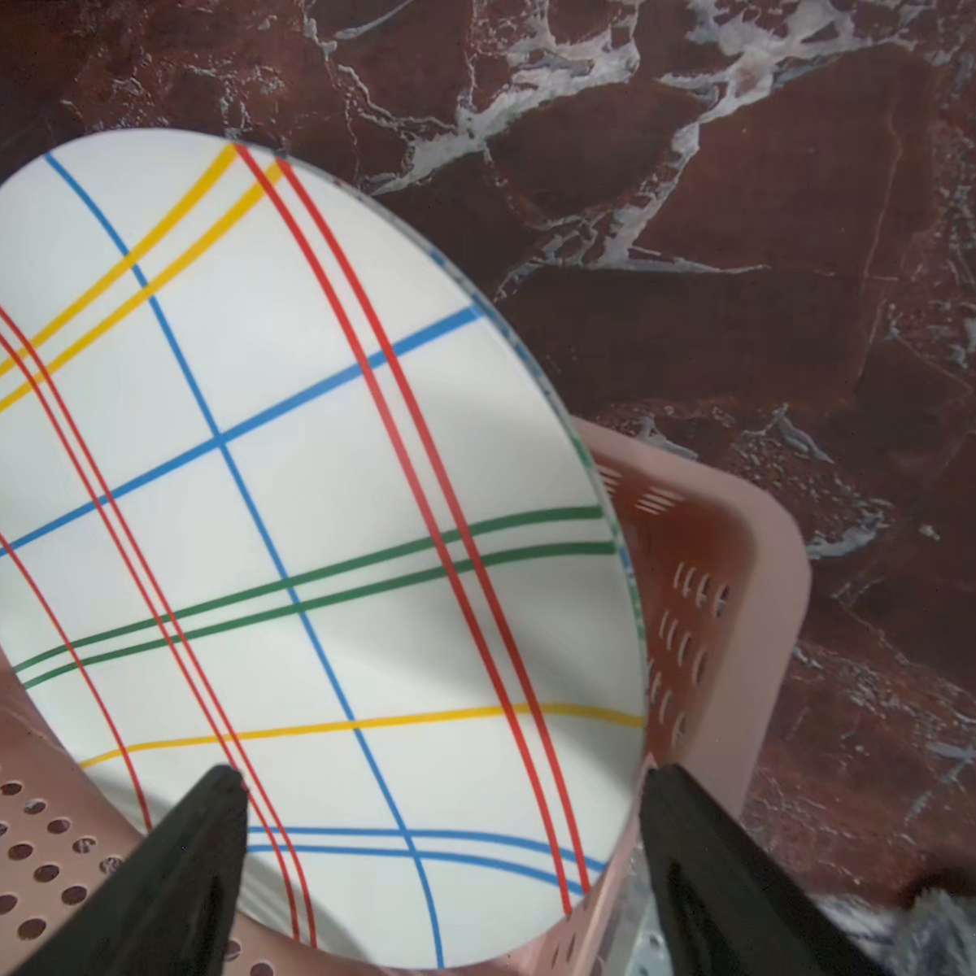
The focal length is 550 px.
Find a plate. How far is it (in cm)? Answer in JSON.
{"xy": [283, 508], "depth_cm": 13.5}
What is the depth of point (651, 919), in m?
0.186
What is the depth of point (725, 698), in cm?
10.8
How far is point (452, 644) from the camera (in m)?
0.124
